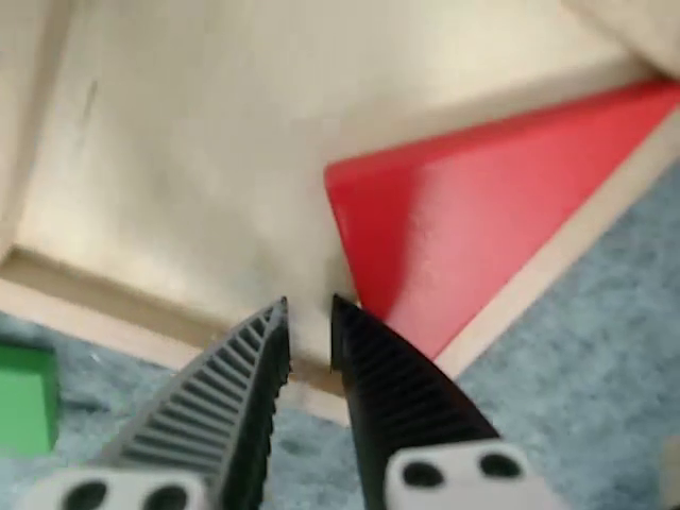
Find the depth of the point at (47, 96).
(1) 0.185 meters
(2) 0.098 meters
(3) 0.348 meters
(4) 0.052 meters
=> (2)
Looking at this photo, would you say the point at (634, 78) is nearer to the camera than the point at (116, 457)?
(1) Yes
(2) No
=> (2)
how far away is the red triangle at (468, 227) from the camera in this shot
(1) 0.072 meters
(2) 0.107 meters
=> (2)
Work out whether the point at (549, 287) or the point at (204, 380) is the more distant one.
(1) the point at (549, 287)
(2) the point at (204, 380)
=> (1)
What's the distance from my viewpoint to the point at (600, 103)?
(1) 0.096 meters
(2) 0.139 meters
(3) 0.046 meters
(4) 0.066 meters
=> (1)
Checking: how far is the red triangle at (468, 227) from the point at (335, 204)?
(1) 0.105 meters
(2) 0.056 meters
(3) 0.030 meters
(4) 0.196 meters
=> (3)
